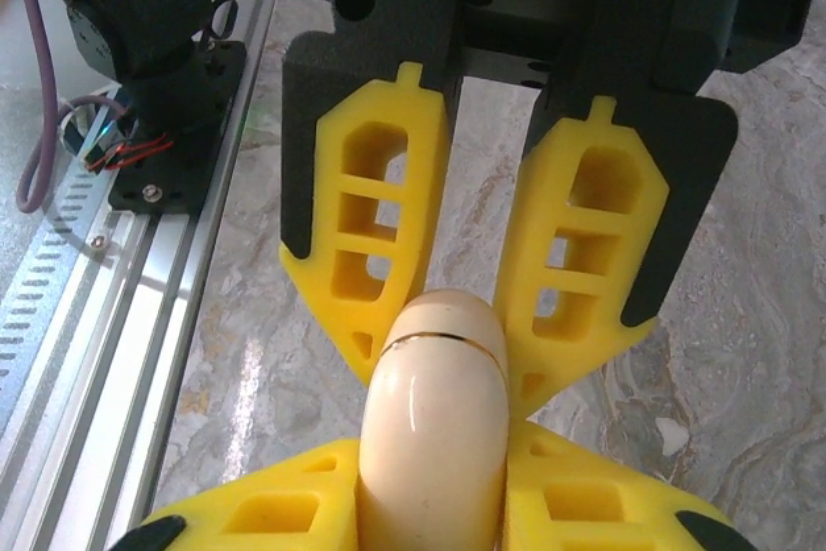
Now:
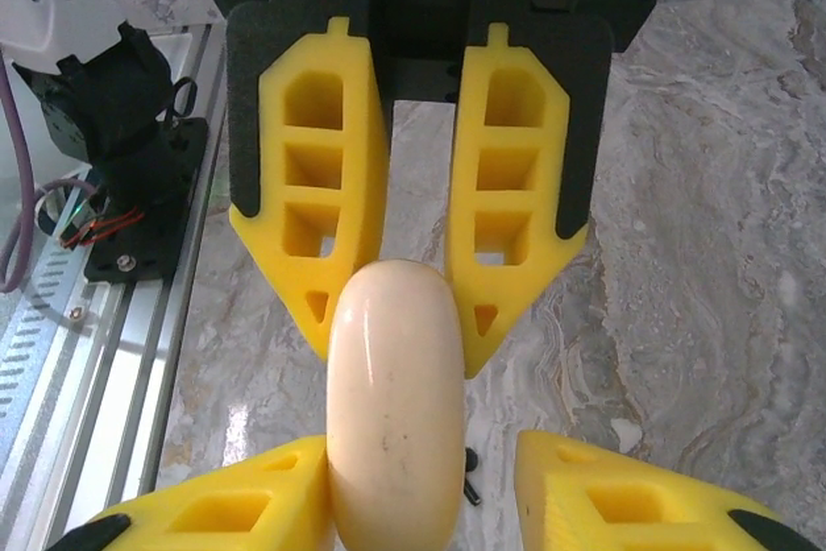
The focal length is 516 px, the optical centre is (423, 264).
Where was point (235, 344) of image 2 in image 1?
[260, 292]
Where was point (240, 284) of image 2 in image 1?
[269, 227]
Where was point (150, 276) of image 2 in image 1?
[177, 209]
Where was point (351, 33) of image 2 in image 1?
moved
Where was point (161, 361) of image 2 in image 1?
[183, 301]
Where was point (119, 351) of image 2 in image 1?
[140, 286]
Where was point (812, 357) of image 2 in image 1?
out of view
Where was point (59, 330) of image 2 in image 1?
[81, 257]
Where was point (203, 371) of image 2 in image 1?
[226, 317]
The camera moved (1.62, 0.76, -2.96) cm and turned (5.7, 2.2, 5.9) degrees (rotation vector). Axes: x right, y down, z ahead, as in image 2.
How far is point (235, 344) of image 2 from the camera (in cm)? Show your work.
Same point in image 1: (260, 292)
Lens distortion: small
With the camera's turn undone = (260, 292) rotated by (-5.7, -2.2, -5.9) degrees = (242, 363)
Disparity in y = 363 - 344 = 19 px
Pixels from centre = 363 - 264 = 99 px
Depth = (focal length · move down - pixels from centre · move ahead) / disparity = (516 · 0.76 - 99 · (-2.96)) / 19 = (392.16 - (-293.04)) / 19 = 685.2 / 19 = 36.1 cm
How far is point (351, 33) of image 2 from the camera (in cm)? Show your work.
Same point in image 1: it moved, so can't triangulate
Estimated depth ≈ 9.2 cm
